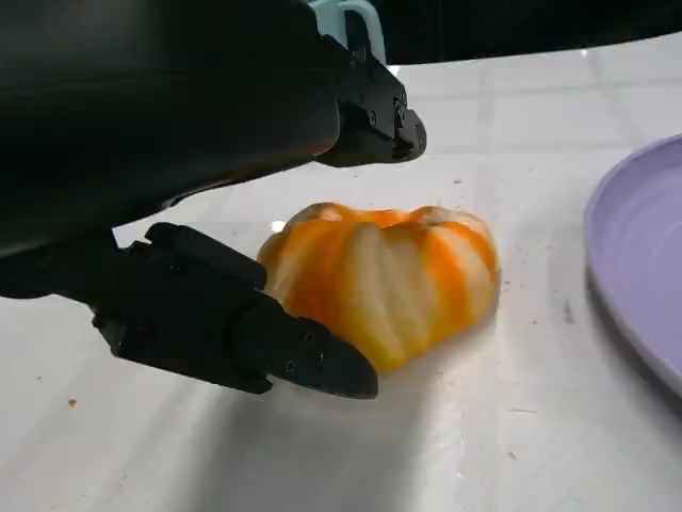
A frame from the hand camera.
Between the spot at x=199, y=83 and the spot at x=137, y=451, the lens is nearest to the spot at x=199, y=83.
The camera is separated from the pumpkin-shaped bread at x=389, y=280 by 0.148 m.
In this image, the depth of the spot at x=369, y=490 is roughly 0.140 m.
When the spot at x=33, y=443 and the spot at x=591, y=424 are compared by distance to the camera, the closer is the spot at x=591, y=424.
Depth-wise, of the spot at x=103, y=355 and the spot at x=178, y=63, the nearer is the spot at x=178, y=63.
From the spot at x=103, y=355 to the pumpkin-shaped bread at x=389, y=280 it is 0.154 m.
Going straight from the spot at x=591, y=424 to the spot at x=199, y=83 covers 0.158 m.
